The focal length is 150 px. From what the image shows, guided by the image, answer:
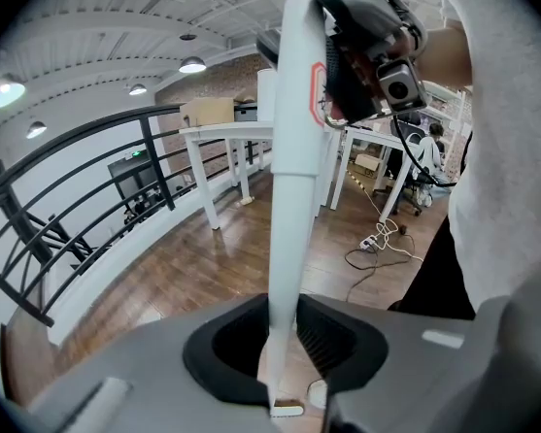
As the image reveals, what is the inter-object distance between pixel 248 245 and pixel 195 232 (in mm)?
508

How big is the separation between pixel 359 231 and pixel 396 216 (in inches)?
26.85

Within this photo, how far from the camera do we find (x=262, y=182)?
80.41 inches

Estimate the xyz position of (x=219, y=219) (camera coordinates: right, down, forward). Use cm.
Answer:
(-47.5, 3.0, 134.5)

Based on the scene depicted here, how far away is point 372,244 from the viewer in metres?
1.026

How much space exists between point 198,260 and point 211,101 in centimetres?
100.0

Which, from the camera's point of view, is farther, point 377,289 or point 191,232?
point 191,232

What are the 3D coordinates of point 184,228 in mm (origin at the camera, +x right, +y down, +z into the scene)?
(-799, 107, 1254)

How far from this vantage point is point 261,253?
3.299 ft

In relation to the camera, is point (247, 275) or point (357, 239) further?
point (357, 239)

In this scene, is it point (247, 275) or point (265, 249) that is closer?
point (247, 275)

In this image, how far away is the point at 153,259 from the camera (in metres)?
0.948

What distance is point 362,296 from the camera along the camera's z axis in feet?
2.293

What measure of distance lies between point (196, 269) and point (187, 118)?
0.930 meters

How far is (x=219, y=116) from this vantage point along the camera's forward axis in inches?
29.19

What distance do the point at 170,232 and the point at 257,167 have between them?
173.2 cm

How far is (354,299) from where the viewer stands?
0.692 metres

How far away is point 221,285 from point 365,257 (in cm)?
100.3

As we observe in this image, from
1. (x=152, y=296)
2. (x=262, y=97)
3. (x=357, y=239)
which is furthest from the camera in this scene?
(x=357, y=239)

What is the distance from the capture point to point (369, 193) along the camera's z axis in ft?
5.734

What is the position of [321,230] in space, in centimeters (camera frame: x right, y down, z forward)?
(43.4, 11.8, 118.8)

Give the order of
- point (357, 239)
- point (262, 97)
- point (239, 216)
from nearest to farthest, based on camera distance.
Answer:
point (262, 97) < point (357, 239) < point (239, 216)

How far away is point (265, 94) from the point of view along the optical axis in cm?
57.2
